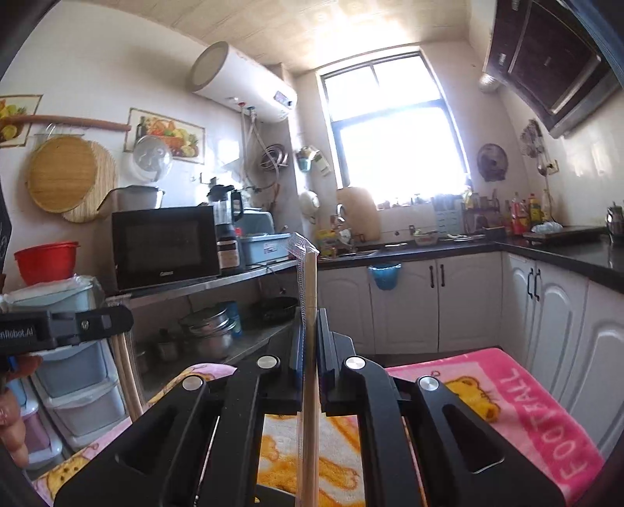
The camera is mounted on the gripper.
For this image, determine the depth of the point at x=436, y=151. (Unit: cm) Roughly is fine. about 167 cm
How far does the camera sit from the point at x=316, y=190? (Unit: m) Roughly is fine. about 2.06 m
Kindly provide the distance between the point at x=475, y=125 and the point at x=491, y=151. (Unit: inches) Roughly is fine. about 11 in
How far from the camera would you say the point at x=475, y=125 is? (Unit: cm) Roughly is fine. about 138 cm
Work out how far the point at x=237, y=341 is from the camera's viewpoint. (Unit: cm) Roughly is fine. about 110 cm
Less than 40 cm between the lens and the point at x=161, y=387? no
